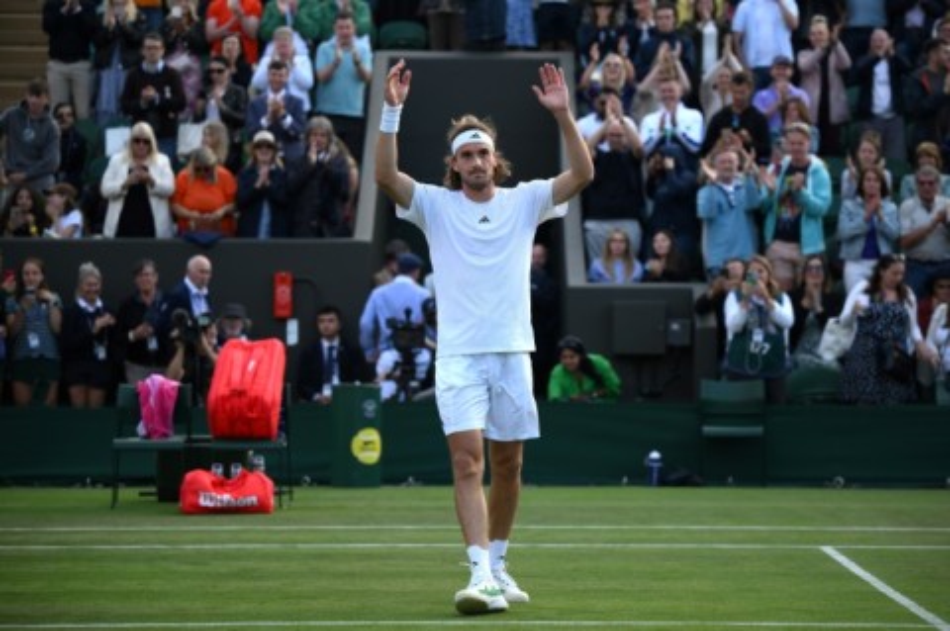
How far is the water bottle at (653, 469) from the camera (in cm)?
2148.4
